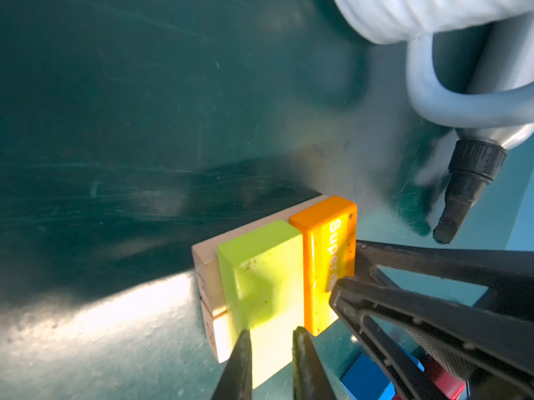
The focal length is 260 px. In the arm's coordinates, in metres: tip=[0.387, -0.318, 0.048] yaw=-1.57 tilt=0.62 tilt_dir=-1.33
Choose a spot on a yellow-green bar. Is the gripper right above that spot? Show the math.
Yellow-green bar: at (258, 277)
Where the gripper would land: (256, 326)
Offset right in the image ≈ 0.001 m
Offset up in the image ≈ 0.020 m
Image right, in the arm's axes = (cos(yaw), sin(yaw)) = (cos(-1.57), sin(-1.57)) = (0.001, -1.000)
Image up, in the arm's axes = (-sin(yaw), cos(yaw)) = (1.000, 0.001)
Move = offset right * image right + offset up * image up = 0.001 * (0.001, -1.000) + 0.020 * (1.000, 0.001) = (0.020, -0.001) m
New position = tip + move = (0.387, -0.318) + (0.020, -0.001) = (0.407, -0.319) m
Distance to move = sqrt(0.020^2 + (-0.001)^2) = 0.02002 m
Lined up (within 0.02 m)? 0.02002 >= 0.02, so no
